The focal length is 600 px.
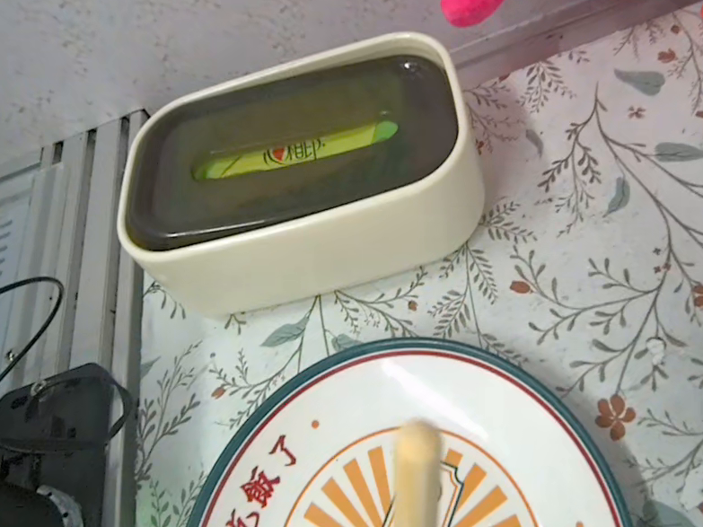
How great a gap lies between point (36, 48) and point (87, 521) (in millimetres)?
315

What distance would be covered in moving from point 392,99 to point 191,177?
0.121 meters

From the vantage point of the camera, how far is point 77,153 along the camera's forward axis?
0.510m

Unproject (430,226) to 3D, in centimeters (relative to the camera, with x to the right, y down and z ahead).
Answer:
(4.3, -1.8, 31.1)

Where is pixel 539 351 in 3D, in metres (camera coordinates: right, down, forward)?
(0.098, 0.042, 0.302)

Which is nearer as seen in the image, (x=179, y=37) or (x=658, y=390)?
(x=658, y=390)

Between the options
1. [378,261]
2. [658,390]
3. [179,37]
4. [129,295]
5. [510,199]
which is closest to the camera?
[658,390]

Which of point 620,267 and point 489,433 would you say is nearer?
point 489,433

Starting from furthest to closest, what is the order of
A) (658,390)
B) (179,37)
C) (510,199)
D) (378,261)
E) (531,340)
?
(179,37) → (510,199) → (378,261) → (531,340) → (658,390)

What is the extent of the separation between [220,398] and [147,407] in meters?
0.046

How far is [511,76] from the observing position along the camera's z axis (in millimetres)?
405

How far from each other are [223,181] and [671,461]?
10.26 inches

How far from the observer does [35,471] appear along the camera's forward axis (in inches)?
13.68

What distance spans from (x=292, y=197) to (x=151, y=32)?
0.228 m

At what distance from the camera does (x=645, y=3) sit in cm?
39.9

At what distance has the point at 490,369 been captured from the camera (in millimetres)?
282

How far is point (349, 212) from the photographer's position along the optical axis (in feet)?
0.970

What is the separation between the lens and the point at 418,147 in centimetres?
31.5

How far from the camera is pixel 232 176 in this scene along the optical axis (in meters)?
0.342

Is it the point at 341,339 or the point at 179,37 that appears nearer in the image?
the point at 341,339

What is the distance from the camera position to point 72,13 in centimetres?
44.6

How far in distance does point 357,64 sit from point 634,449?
24.9 cm

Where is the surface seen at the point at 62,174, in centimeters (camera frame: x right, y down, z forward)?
(-22.3, -6.6, 49.7)
